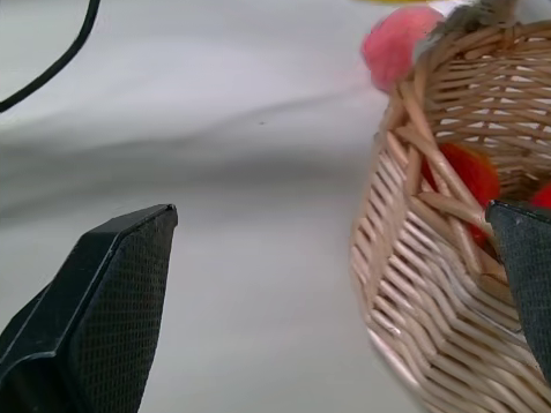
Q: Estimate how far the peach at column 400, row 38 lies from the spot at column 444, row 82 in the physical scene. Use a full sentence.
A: The spot at column 444, row 82 and the peach at column 400, row 38 sit about 11.7 cm from each other.
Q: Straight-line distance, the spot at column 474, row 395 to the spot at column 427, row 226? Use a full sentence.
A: From the spot at column 474, row 395 to the spot at column 427, row 226 it is 6.8 cm.
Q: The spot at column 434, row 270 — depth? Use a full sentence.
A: The z-distance from the camera to the spot at column 434, row 270 is 15.5 cm.
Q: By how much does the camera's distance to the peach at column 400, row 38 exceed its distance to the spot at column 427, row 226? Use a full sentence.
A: The difference in camera distance, the peach at column 400, row 38 minus the spot at column 427, row 226, is 18.0 cm.
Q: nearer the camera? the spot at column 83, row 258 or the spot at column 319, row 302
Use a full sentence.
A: Weighing the spot at column 83, row 258 against the spot at column 319, row 302 for camera distance, the nearer is the spot at column 83, row 258.
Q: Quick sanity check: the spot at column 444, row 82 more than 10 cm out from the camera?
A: yes
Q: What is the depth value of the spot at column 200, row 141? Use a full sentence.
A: The z-distance from the camera to the spot at column 200, row 141 is 30.3 cm.
